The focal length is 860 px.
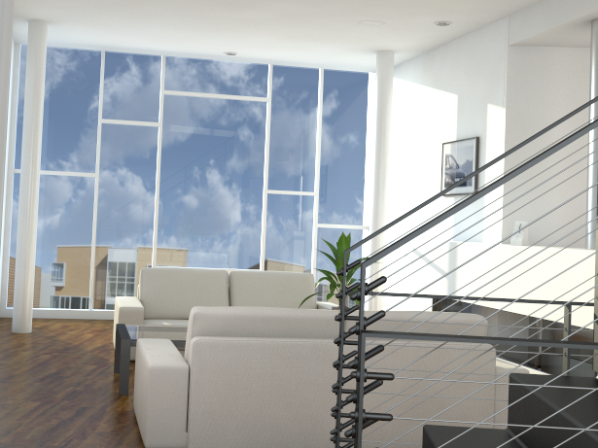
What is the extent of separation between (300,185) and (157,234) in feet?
4.71

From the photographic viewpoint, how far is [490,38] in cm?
619

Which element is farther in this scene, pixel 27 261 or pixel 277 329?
pixel 27 261

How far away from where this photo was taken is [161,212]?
7.79 m

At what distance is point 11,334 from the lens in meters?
6.35

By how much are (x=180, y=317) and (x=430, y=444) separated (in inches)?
146

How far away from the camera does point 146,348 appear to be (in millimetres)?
3718

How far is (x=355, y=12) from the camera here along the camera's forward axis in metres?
5.96

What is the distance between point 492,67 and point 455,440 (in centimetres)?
419

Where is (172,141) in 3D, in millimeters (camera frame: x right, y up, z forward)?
(-1156, 756, 7805)

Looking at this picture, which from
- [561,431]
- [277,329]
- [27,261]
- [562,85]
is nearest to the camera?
[561,431]

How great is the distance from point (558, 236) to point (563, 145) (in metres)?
4.43

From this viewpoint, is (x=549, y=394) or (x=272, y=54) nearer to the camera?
(x=549, y=394)

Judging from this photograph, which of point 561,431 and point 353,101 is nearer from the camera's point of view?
point 561,431

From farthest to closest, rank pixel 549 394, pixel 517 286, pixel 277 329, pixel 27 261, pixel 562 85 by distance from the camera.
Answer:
pixel 27 261, pixel 562 85, pixel 517 286, pixel 277 329, pixel 549 394

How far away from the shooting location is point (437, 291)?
617 cm

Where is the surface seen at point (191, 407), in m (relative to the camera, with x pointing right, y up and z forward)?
(-0.42, -0.71, 3.36)

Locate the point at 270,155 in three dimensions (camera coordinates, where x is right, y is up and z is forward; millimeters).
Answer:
(-266, 647, 8056)

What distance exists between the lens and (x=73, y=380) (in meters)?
4.72

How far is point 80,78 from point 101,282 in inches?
72.5

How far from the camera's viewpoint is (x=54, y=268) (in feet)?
24.7

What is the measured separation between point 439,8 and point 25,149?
3224 mm

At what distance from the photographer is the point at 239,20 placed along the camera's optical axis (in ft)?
20.7
